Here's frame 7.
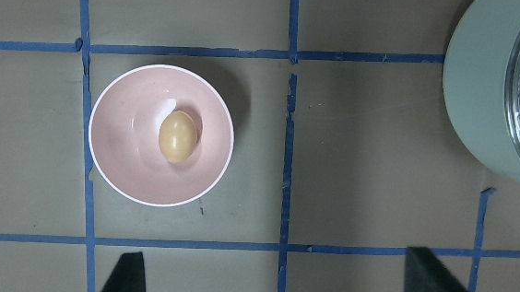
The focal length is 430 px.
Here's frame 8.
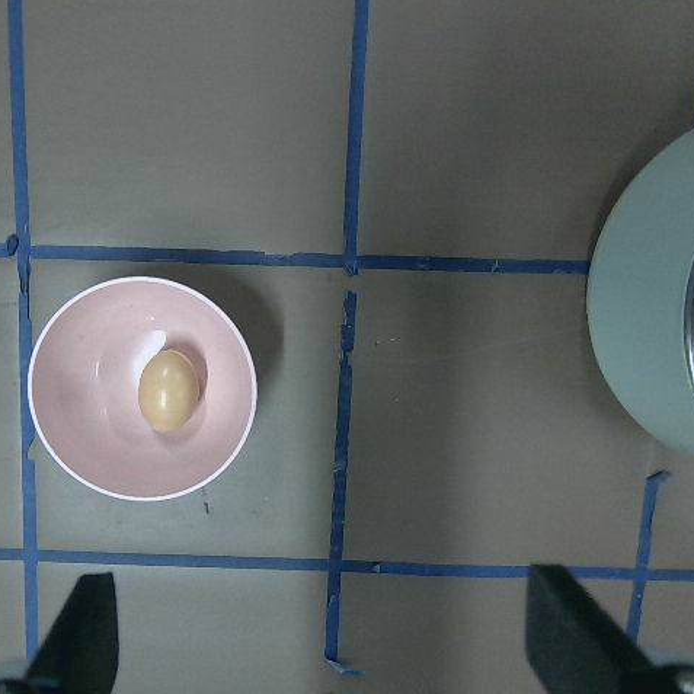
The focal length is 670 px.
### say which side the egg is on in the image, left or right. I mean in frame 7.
left

